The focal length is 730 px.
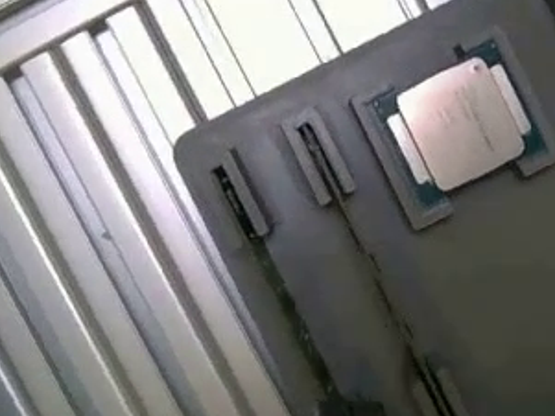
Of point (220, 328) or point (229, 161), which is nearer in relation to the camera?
point (229, 161)

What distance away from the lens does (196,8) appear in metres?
0.301

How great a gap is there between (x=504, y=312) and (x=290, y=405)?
96 millimetres

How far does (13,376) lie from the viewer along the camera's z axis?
1.010 feet

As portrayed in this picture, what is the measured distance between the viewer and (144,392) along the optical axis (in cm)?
30.7

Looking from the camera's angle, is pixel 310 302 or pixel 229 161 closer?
pixel 229 161

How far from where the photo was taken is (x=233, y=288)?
30.6 centimetres

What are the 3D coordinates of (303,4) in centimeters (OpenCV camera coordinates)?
(1.1, -8.4, 29.9)

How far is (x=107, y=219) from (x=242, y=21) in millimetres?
100

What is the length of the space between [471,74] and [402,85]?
2.8 centimetres

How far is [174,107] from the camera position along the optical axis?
0.988 feet

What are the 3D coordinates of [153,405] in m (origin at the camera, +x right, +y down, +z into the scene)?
(-0.052, 0.083, 0.307)

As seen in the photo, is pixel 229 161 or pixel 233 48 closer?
pixel 229 161

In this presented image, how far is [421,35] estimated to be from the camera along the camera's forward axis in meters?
0.289

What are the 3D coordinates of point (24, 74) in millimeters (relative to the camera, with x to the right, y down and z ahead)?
(-105, -56, 304)

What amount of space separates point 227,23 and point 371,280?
0.121 metres

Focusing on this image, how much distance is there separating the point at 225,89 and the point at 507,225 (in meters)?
0.127

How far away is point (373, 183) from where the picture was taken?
0.290m

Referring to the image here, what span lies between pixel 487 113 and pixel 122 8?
6.07 inches

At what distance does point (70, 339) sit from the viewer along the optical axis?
30.6cm

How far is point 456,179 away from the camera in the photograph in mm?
276
